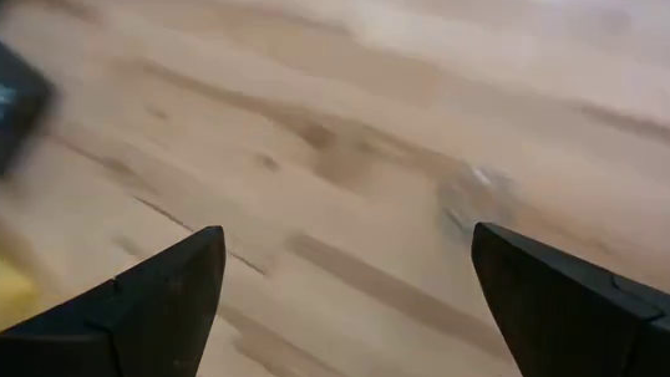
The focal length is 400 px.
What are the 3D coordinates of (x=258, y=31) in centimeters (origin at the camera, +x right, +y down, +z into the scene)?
(-7.9, -16.1, 40.9)

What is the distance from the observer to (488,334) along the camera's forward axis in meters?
0.267

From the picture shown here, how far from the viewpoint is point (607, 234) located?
0.270m

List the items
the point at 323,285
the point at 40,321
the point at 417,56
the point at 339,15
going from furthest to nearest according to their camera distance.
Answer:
the point at 339,15
the point at 417,56
the point at 323,285
the point at 40,321

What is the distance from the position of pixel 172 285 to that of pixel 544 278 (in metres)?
0.076

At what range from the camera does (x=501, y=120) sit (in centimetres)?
31.4

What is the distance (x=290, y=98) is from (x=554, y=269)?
31.5cm

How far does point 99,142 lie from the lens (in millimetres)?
413

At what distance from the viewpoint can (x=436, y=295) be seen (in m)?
0.283

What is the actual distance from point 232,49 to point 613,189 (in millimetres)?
352

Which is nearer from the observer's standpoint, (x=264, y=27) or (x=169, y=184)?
(x=169, y=184)

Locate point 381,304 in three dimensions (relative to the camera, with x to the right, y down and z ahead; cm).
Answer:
(3.3, 8.2, 29.0)

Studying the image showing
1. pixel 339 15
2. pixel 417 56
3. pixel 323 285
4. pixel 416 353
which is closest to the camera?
pixel 416 353

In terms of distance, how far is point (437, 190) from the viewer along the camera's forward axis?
1.010 ft

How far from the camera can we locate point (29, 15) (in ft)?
1.740

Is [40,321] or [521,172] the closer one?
[40,321]

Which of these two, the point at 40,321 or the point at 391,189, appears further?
the point at 391,189

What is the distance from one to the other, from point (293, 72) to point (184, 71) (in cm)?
12.4

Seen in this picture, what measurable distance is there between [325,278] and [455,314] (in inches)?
3.70

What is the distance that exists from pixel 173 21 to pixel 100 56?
0.100 metres

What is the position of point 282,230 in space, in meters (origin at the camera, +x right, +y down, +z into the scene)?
(-0.043, 0.034, 0.328)

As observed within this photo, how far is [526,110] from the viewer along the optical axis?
1.022 feet

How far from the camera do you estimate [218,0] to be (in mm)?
440
